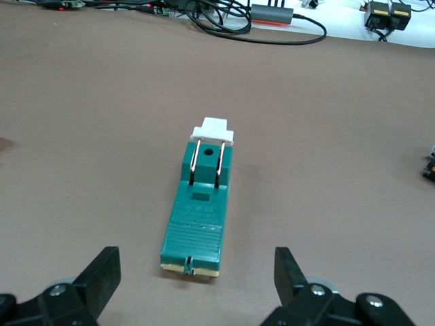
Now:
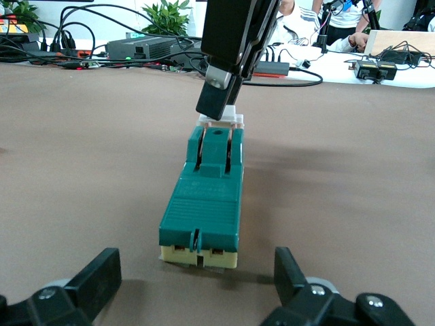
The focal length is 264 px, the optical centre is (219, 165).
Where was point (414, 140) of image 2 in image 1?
[396, 131]
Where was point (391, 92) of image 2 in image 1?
[395, 55]
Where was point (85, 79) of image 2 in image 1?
[71, 28]
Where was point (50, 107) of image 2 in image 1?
[43, 78]
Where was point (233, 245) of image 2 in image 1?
[217, 268]
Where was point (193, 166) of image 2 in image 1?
[186, 184]
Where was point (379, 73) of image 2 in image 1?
[390, 23]
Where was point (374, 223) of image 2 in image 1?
[334, 232]
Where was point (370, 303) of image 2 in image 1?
on the gripper
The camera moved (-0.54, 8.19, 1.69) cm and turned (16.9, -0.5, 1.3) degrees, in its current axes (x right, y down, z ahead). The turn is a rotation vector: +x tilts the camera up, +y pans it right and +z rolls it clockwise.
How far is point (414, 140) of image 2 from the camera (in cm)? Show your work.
In image 1: (396, 131)
Lens distortion: small
Corrected for the turn = (396, 131) rotated by (-16.9, 0.5, -1.3) degrees = (400, 205)
Shift in y = 205 - 140 = 65 px
Pixels from centre = 205 - 165 = 40 px
Depth = (focal length * move down - pixels from centre * move ahead) / shift = (264 * 8.19 - 40 * 1.69) / 65 = (2162.16 - 67.6) / 65 = 2094.56 / 65 = 32.2 cm
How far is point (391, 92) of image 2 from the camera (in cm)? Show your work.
In image 1: (395, 55)
Lens distortion: small
Corrected for the turn = (395, 55) rotated by (-16.9, 0.5, -1.3) degrees = (384, 135)
Shift in y = 135 - 92 = 43 px
Pixels from centre = 135 - 165 = -30 px
Depth = (focal length * move down - pixels from centre * move ahead) / shift = (264 * 8.19 - (-30) * 1.69) / 43 = (2162.16 - (-50.7)) / 43 = 2212.86 / 43 = 51.5 cm
